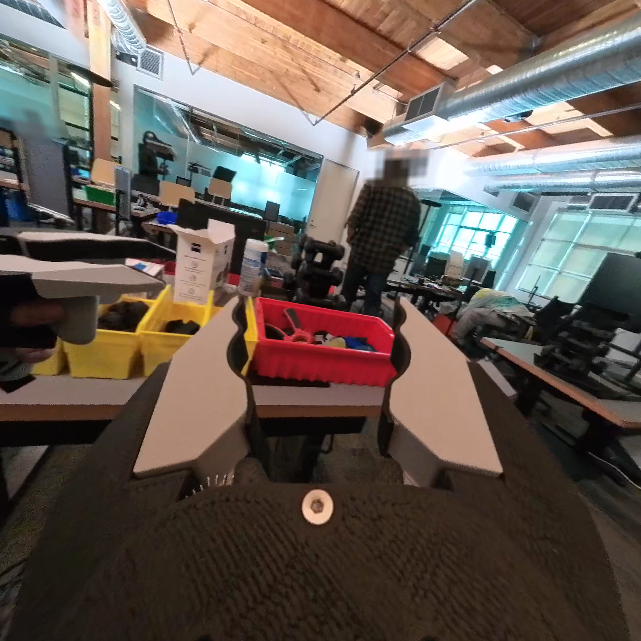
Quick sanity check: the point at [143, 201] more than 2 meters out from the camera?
yes
